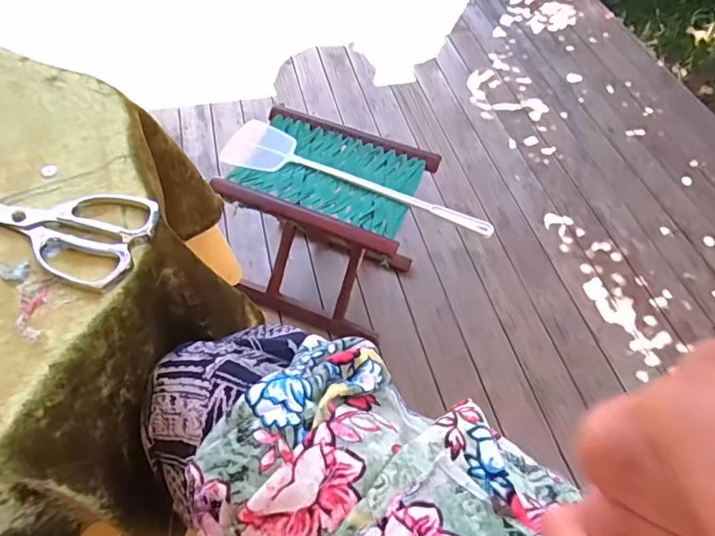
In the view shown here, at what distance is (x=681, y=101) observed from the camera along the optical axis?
1.476 meters

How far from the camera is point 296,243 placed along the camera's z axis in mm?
1097

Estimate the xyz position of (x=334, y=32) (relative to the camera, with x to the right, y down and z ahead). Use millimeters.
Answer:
(-73, -741, 1618)

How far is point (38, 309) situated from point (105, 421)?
104 mm

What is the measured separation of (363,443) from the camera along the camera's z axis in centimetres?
33.9

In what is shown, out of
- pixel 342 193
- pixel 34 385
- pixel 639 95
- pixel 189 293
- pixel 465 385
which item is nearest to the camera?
pixel 34 385

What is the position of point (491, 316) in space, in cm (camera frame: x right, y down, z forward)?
(26.4, 9.5, 103.7)

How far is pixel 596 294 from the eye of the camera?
42.93 inches

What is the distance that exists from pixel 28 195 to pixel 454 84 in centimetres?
127.5

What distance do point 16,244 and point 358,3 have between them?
62.62 inches

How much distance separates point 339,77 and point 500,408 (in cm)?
98.1

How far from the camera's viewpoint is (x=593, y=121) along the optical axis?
140.5cm

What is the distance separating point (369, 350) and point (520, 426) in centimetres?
63.0

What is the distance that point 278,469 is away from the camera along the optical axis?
31.9cm

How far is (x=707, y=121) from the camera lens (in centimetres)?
141.8

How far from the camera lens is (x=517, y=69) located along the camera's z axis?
1.510 meters

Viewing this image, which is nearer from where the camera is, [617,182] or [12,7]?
[617,182]

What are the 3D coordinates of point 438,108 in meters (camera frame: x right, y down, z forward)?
(0.217, -0.430, 1.407)

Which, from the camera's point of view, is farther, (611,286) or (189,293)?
(611,286)

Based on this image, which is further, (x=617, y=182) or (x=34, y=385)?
(x=617, y=182)

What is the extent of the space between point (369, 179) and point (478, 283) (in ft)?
1.232

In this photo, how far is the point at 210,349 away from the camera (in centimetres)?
38.5

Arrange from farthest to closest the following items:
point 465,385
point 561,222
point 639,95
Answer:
point 639,95 → point 561,222 → point 465,385
